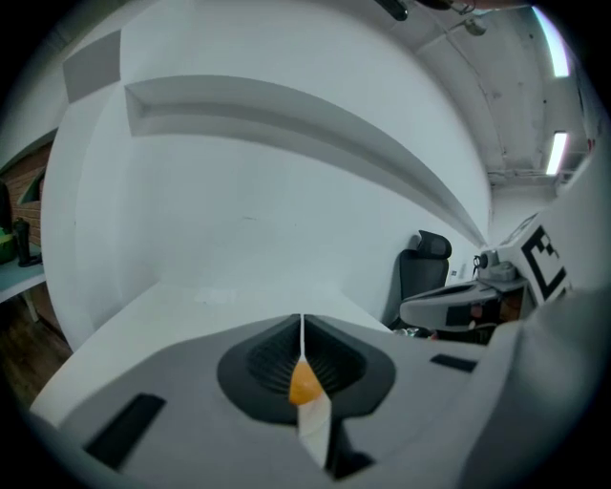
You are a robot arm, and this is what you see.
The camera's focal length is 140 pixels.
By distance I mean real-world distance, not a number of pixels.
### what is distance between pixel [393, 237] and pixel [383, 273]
I get 0.220 m.

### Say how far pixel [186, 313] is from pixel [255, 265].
I'd say 0.281 m.

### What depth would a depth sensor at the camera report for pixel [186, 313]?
0.311 m.

